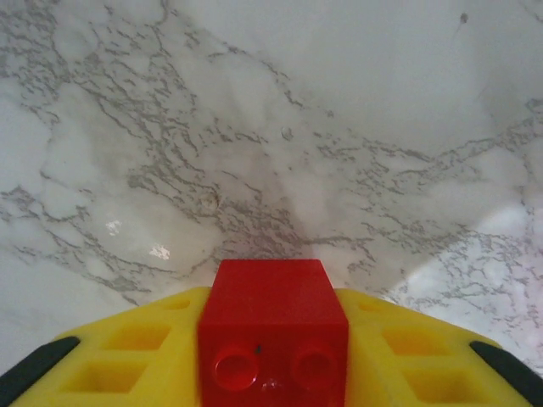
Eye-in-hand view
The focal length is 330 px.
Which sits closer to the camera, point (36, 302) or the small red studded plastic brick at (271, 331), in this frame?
small red studded plastic brick at (271, 331)
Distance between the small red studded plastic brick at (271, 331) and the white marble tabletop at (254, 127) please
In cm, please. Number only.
5.8
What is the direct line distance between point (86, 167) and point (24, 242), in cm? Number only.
3.2
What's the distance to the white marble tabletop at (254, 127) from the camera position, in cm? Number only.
9.9
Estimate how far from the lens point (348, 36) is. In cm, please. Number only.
9.6
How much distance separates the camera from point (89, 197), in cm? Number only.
10.0
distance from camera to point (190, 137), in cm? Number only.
9.9
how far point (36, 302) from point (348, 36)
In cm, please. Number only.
12.7
